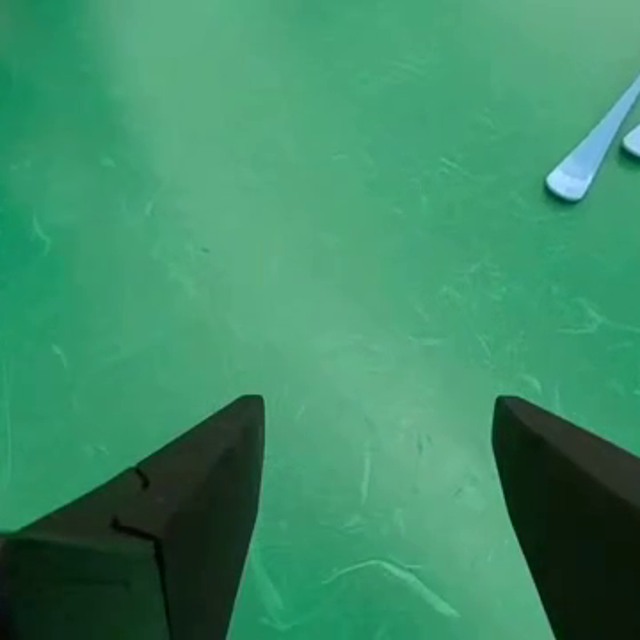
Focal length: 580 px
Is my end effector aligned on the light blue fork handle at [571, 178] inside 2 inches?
No
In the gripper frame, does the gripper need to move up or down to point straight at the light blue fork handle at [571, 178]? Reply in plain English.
To aim directly at the light blue fork handle at [571, 178], the end effector must shift, in its own frame, up.
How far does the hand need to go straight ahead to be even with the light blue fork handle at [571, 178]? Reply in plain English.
The gripper's remaining advance to be level with the light blue fork handle at [571, 178] is 8.1 inches.
